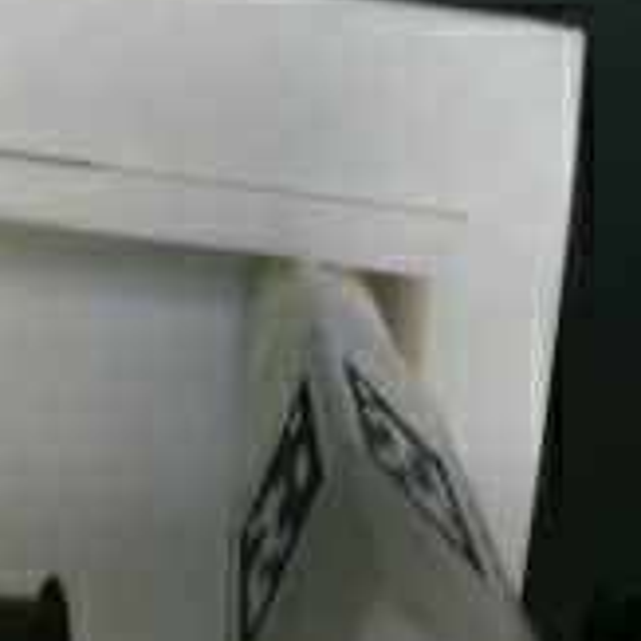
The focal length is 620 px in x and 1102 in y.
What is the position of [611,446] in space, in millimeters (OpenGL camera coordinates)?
(76, -18, -167)

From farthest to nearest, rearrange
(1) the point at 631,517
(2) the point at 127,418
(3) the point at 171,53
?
(1) the point at 631,517 > (2) the point at 127,418 > (3) the point at 171,53

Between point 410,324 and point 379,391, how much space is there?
2.8 centimetres

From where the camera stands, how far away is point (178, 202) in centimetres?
11.3

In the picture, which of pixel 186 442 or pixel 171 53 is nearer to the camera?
pixel 171 53

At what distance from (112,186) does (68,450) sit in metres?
0.05

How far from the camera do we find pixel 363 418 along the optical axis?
8.5cm

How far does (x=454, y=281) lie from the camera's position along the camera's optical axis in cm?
12.2

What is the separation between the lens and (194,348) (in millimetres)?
147

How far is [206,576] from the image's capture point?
158 mm

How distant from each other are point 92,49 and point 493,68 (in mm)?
72

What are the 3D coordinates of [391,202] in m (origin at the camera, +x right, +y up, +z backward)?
(0.013, 0.013, -0.118)

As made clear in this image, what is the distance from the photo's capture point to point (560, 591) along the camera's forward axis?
0.17 metres

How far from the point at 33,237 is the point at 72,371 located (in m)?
0.02

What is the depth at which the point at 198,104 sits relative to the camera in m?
0.11

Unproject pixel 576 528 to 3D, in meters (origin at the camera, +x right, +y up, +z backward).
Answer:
(0.068, -0.031, -0.171)

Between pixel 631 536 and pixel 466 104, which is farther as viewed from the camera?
pixel 631 536

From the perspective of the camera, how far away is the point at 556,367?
0.16 m

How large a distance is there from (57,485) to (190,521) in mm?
33

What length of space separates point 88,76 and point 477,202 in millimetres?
73

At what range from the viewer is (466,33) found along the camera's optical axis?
0.376ft

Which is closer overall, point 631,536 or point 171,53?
point 171,53

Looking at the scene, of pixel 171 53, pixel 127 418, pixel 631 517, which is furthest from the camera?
pixel 631 517
